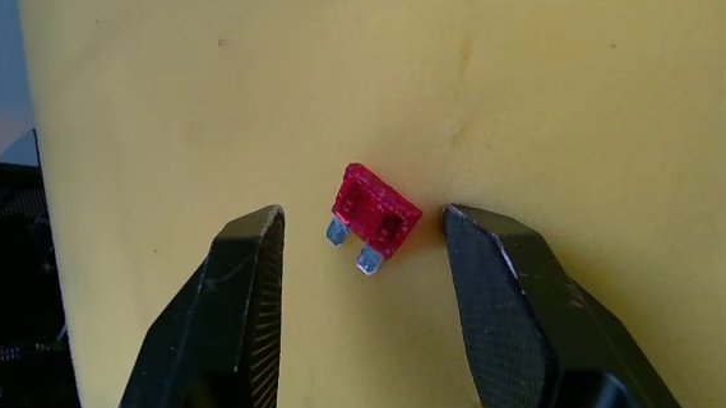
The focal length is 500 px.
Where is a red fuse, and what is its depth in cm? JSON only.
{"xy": [369, 208], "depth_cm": 10.4}
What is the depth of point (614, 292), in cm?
7.9
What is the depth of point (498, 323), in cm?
7.2
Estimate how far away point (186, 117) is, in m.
0.155
